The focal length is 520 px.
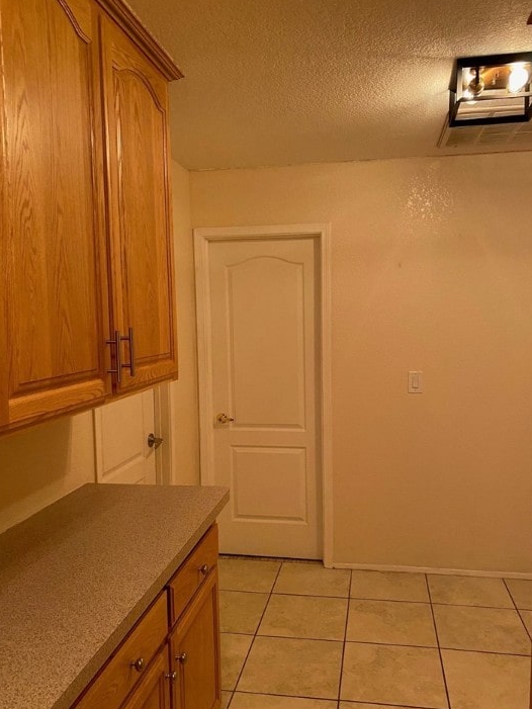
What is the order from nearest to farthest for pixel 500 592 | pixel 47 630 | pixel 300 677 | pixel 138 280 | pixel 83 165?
pixel 47 630 → pixel 83 165 → pixel 138 280 → pixel 300 677 → pixel 500 592

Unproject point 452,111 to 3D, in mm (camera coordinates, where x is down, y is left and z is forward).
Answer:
(-1053, -811, 2296)

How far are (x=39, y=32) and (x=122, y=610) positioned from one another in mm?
1344

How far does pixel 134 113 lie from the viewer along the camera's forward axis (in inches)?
65.9

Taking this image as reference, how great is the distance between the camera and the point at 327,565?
332cm

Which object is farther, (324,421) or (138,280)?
(324,421)

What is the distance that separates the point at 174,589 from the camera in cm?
148

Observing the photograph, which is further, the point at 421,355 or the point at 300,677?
the point at 421,355

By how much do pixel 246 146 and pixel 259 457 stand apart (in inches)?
75.1

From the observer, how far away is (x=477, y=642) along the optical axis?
2.51m

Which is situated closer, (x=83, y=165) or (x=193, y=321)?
(x=83, y=165)

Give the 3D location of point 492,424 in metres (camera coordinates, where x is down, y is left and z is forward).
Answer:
(0.42, -1.35, 3.11)

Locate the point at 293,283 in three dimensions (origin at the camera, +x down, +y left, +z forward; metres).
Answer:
(-0.45, -0.18, 3.34)

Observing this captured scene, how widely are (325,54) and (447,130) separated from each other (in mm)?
958

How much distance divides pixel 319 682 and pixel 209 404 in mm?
1741

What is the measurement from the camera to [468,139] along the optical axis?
2709 mm

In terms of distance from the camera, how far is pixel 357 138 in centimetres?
277

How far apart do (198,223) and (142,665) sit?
8.63 feet

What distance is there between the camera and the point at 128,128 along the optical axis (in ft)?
5.39

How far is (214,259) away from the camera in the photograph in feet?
11.2

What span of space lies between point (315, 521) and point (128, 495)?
1.78m

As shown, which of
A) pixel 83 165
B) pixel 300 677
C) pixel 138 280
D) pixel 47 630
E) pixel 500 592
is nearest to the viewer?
pixel 47 630

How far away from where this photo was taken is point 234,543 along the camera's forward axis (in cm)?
353
